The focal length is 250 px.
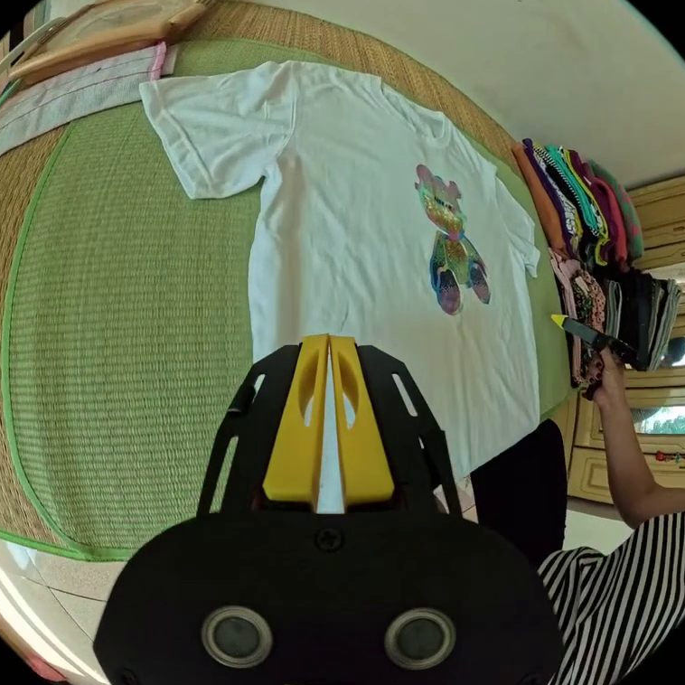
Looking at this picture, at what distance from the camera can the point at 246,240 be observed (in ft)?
0.895

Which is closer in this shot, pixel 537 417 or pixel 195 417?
pixel 195 417

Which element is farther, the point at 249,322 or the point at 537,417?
the point at 537,417

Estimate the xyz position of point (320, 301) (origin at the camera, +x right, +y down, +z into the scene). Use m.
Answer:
(-0.026, -0.050, 0.305)

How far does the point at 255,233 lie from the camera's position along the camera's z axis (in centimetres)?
27.2

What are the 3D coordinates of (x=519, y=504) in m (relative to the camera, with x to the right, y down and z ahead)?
(0.511, 0.456, 0.538)

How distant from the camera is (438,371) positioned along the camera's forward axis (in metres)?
0.390

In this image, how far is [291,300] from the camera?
0.932 feet

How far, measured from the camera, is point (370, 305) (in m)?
0.338

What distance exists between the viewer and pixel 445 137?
0.492 metres

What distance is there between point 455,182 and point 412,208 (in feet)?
0.663

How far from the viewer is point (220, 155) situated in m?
0.256

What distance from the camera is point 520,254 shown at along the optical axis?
58.3 cm

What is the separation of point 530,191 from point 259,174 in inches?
41.95

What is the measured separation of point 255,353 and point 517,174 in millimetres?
1114

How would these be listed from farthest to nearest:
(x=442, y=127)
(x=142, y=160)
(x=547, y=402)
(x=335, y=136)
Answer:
(x=547, y=402)
(x=442, y=127)
(x=335, y=136)
(x=142, y=160)

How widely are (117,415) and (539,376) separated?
2.855 ft

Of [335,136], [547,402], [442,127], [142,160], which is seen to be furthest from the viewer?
[547,402]

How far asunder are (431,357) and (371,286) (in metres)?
0.146

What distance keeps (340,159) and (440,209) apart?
0.721 feet

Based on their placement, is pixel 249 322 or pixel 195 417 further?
pixel 249 322

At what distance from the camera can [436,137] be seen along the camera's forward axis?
18.69 inches

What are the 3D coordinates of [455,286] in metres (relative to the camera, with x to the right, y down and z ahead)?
(0.204, -0.102, 0.433)
